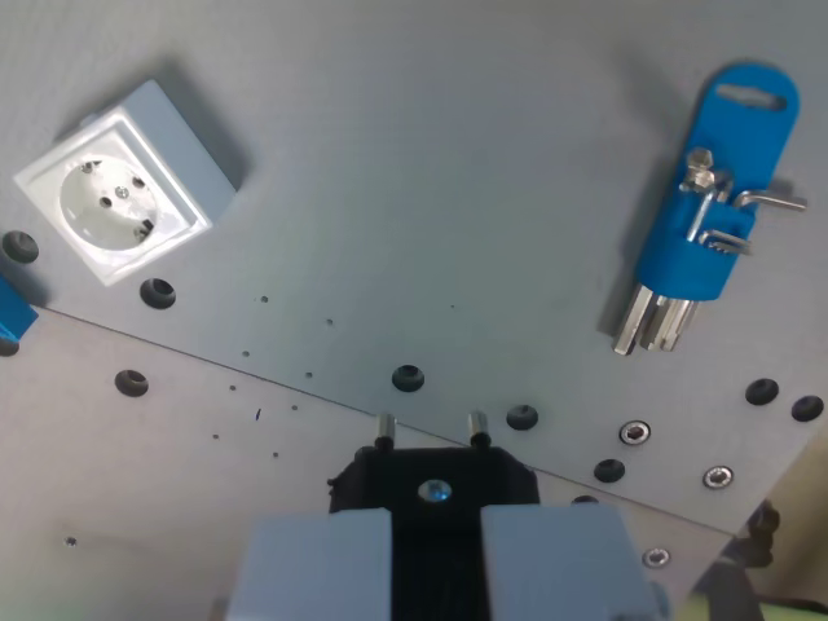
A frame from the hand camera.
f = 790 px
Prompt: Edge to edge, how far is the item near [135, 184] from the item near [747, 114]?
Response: 19.6 cm

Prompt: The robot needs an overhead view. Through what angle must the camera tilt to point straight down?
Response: 28 deg

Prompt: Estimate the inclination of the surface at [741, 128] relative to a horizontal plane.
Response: 8 deg

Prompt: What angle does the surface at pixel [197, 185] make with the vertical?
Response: 1 deg

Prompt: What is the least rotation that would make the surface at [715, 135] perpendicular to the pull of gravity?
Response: 9 deg

